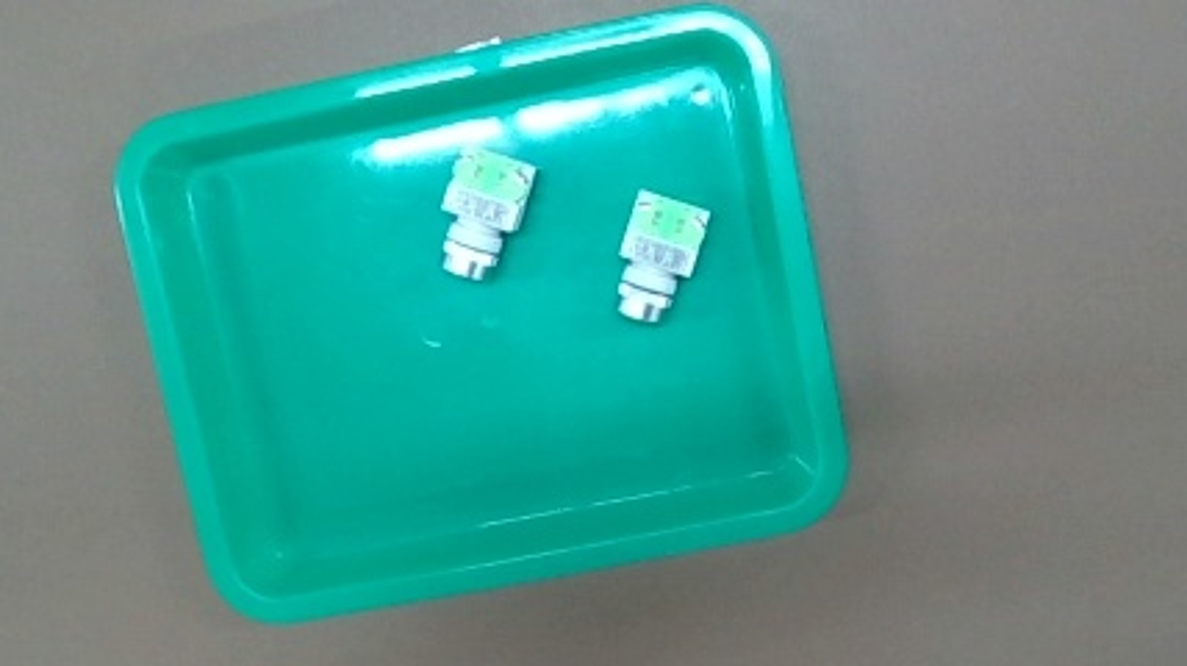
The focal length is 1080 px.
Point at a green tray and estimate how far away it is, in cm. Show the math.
Pixel: (478, 450)
Opposite edges: (161, 380), (812, 254)
Size in the image = √((812 − 161)² + (380 − 254)²) = 663 px
Real size ≈ 33.2 cm
Depth = focal length × real size ÷ size in the image = 1080 × 33.2 ÷ 663 = 54.1 cm
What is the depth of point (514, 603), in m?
0.580
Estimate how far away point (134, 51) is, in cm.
55.1
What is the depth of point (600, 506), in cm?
57.1
